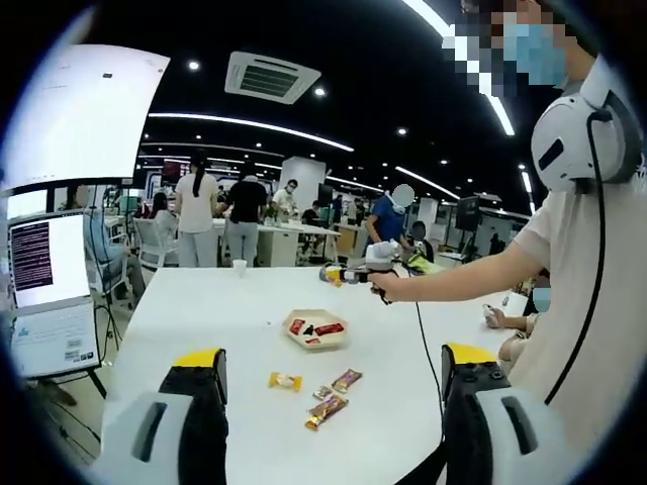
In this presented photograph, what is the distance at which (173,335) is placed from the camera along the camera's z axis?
45.3cm

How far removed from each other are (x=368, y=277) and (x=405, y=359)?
28.5 cm

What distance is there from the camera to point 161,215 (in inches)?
67.76

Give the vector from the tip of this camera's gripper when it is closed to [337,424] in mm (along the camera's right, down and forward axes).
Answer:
(16, 291, 189)

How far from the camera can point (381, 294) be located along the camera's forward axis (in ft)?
1.787

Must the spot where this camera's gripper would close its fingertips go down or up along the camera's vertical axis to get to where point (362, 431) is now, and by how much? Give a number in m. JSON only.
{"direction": "down", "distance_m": 0.302}

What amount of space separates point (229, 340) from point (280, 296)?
369 millimetres

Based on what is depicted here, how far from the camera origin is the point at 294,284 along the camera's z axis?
104.3 cm

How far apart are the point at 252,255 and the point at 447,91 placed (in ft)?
10.511

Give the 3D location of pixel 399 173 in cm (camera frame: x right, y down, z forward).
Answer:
(187.0, -203.9, 527.8)

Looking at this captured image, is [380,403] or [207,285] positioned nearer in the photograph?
[380,403]

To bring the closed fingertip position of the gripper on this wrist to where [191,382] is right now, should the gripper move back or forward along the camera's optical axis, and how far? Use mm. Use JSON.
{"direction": "back", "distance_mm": 56}

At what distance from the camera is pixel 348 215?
5672mm

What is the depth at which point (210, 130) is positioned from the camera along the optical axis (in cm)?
406.0

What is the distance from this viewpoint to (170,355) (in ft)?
1.244

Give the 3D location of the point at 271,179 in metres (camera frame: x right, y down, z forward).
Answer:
(-1.770, -2.112, 6.061)

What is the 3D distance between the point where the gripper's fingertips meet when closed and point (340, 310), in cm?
73.8

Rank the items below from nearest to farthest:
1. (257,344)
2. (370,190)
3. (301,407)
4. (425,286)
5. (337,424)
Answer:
(337,424)
(301,407)
(425,286)
(257,344)
(370,190)

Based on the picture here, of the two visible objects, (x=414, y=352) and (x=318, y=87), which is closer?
(x=414, y=352)

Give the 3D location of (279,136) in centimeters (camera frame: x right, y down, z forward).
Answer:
(-126.5, -281.3, 472.9)

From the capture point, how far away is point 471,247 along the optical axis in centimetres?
195.5

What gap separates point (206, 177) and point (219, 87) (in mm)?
1832

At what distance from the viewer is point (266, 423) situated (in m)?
0.288

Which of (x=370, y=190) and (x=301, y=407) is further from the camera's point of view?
(x=370, y=190)

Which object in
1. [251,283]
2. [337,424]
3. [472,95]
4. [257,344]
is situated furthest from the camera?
[472,95]

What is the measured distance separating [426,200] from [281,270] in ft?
17.125

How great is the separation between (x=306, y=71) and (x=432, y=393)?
246.2 centimetres
